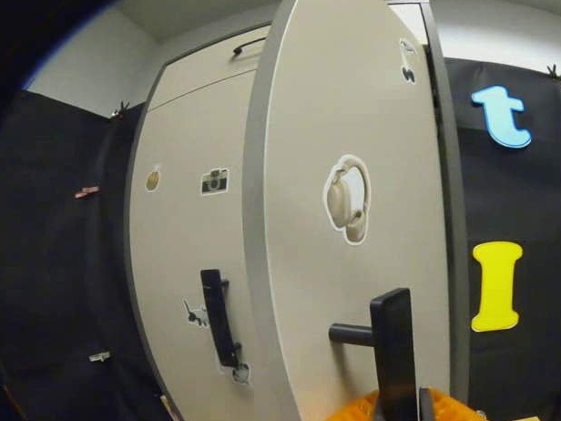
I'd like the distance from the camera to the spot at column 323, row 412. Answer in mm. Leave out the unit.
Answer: 111
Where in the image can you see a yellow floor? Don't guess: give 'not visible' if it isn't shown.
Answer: not visible
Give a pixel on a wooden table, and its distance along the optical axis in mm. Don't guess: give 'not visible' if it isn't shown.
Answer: not visible
